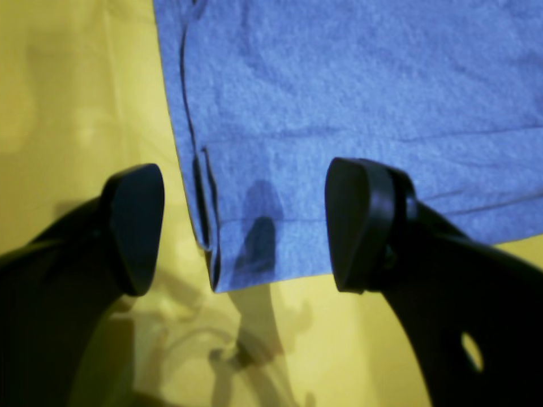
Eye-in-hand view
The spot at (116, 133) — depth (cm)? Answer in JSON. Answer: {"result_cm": 16.9}
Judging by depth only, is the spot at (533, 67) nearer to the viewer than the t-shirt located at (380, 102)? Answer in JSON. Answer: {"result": false}
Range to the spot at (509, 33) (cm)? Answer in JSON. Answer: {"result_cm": 28.7}
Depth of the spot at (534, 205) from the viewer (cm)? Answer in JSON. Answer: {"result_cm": 25.3}
